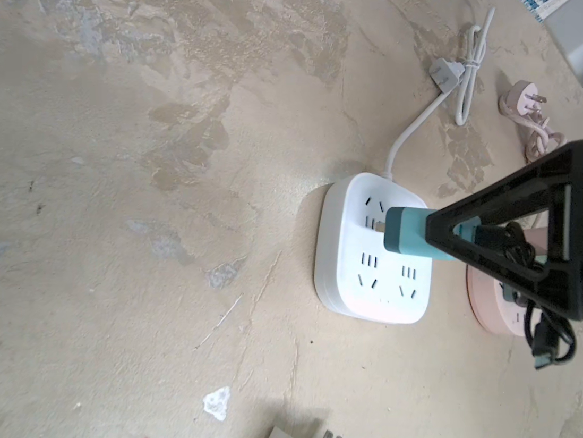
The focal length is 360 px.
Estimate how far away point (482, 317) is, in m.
0.36
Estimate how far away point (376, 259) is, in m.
0.26
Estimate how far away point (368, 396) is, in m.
0.28
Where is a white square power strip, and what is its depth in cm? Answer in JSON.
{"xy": [371, 284], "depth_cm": 25.1}
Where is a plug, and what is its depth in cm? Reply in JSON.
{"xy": [446, 71], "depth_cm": 36.2}
